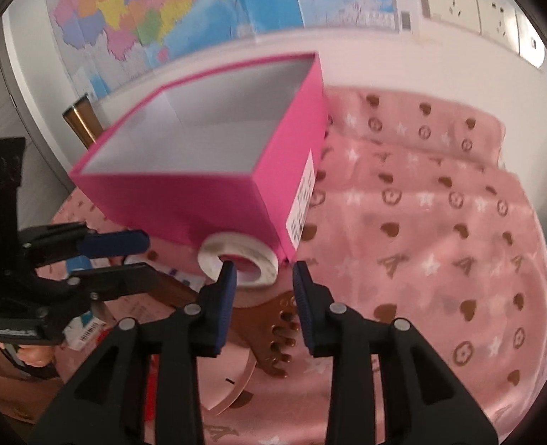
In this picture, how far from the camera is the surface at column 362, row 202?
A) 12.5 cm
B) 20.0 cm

B) 20.0 cm

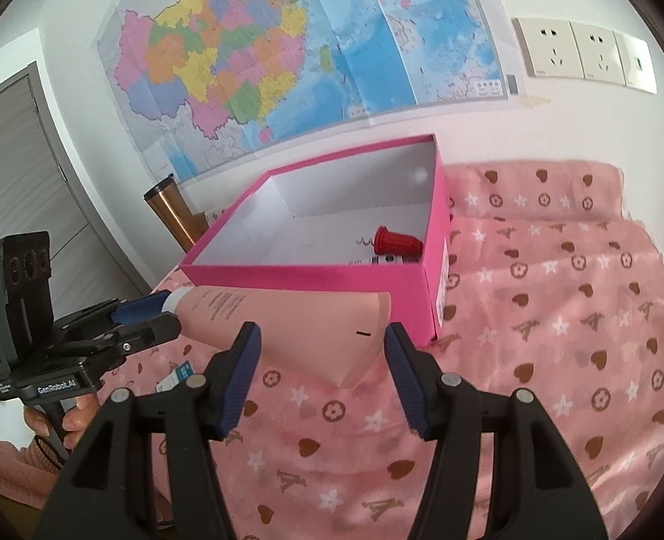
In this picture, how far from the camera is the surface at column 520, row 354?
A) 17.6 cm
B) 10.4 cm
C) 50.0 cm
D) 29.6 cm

A) 17.6 cm

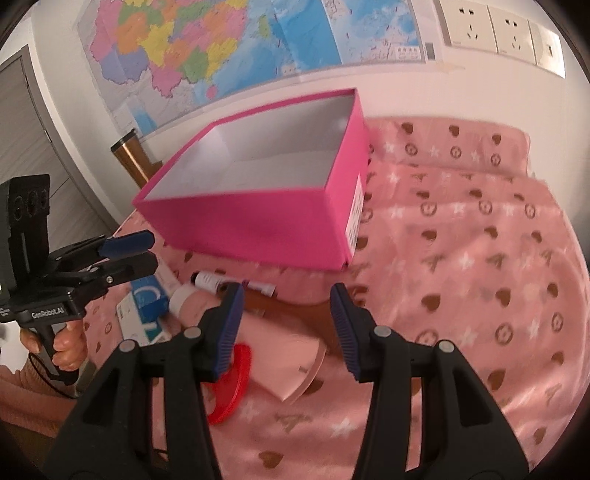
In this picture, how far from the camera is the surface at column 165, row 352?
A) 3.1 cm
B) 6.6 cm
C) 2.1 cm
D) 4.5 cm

B) 6.6 cm

